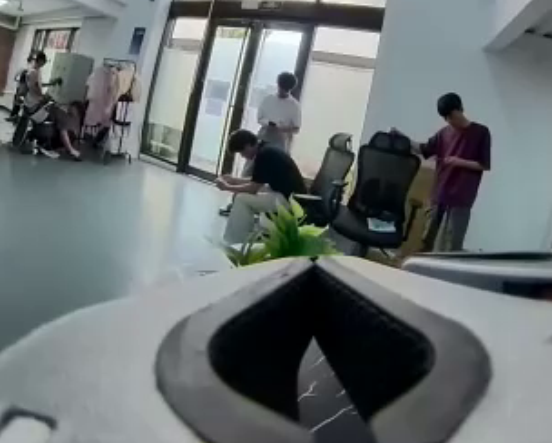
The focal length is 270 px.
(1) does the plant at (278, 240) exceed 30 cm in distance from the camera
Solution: yes
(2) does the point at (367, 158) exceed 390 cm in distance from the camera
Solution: no
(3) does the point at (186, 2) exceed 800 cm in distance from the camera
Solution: no
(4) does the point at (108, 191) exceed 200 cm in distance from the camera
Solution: yes
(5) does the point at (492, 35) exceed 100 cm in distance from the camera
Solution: yes
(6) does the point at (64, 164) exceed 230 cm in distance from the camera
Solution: yes
